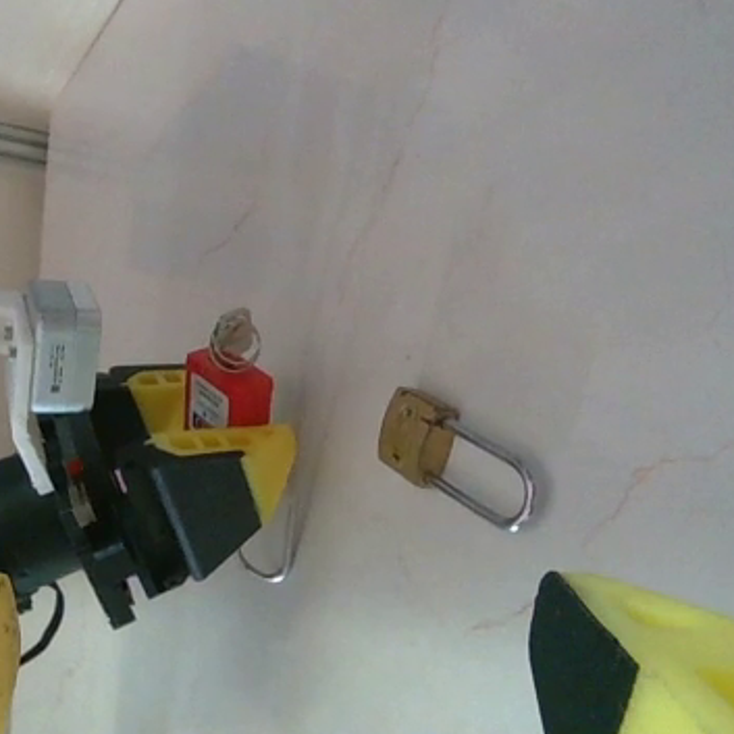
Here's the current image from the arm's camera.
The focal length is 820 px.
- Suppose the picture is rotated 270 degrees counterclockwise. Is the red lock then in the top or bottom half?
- Top.
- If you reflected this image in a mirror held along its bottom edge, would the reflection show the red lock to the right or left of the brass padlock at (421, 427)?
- Left.
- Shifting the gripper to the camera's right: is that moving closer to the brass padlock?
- Yes.
